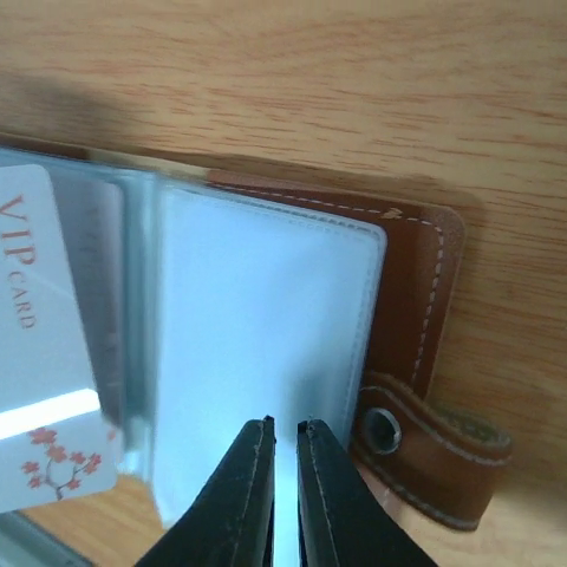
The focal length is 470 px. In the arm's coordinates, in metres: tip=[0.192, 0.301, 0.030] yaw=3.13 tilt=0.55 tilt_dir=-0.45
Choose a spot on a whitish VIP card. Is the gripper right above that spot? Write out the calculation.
Whitish VIP card: pixel (6, 425)
Spot straight below the gripper: (296, 433)
Gap right in the picture ≈ -0.066 m
Gap up in the picture ≈ -0.005 m
Picture right, in the arm's axes = (cos(yaw), sin(yaw)) = (cos(3.13), sin(3.13)) = (-1.000, 0.012)
Picture up, in the arm's axes = (-sin(yaw), cos(yaw)) = (-0.012, -1.000)
Move = gap right · picture right + gap up · picture up = -0.066 · (-1.000, 0.012) + (-0.005) · (-0.012, -1.000) = (0.066, 0.004) m
New position = tip + move = (0.192, 0.301) + (0.066, 0.004) = (0.258, 0.305) m
Length of the move = √(0.066² + 0.004²) = 0.066 m
Lined up (within 0.02 m)? 0.066 ≥ 0.02, so no
